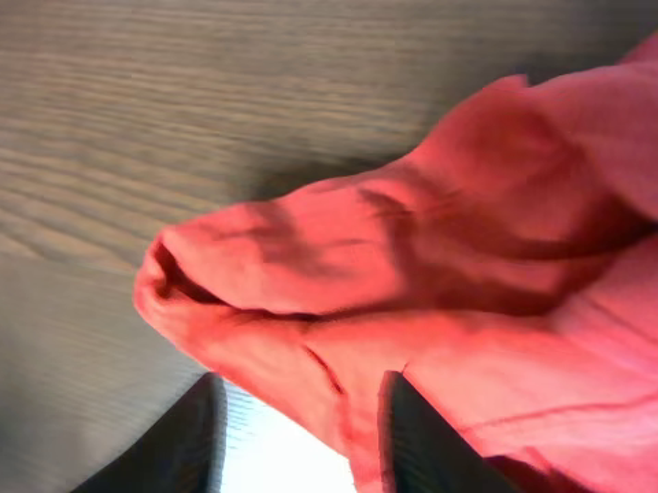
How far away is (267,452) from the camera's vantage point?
0.252m

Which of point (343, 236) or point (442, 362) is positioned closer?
point (442, 362)

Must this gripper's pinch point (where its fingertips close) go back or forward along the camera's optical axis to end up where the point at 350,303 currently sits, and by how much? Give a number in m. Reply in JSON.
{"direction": "forward", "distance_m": 0.077}

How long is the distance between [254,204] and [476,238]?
97mm

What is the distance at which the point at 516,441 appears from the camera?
171 mm

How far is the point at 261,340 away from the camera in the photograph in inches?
6.84

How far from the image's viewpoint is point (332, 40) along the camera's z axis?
256 mm

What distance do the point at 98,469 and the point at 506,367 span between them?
260mm

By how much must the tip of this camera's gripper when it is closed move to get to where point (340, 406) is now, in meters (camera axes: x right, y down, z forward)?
(0.010, 0.027, 0.077)

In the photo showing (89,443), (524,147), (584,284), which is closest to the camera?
(584,284)

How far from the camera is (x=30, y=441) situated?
0.936ft

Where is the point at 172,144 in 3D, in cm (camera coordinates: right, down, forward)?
(-9.9, -6.4, 27.4)

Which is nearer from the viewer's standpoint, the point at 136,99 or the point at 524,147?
the point at 524,147

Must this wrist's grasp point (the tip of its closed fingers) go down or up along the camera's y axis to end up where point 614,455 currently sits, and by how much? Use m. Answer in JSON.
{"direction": "down", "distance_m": 0.040}

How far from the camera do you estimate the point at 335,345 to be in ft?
0.542

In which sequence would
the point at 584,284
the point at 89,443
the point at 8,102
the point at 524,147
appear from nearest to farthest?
the point at 584,284 → the point at 524,147 → the point at 89,443 → the point at 8,102

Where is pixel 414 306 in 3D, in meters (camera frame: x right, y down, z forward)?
(0.032, 0.022, 0.168)

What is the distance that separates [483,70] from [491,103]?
0.065m

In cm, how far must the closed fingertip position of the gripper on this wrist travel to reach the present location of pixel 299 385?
8.2

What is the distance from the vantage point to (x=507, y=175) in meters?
0.192

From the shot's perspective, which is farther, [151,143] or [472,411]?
[151,143]

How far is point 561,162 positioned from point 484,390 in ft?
0.307

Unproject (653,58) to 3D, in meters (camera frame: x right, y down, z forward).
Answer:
(0.126, -0.074, 0.179)

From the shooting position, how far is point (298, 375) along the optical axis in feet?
0.566

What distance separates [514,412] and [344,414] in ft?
0.203

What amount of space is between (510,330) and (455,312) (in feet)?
0.060

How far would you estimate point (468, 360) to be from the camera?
0.158m
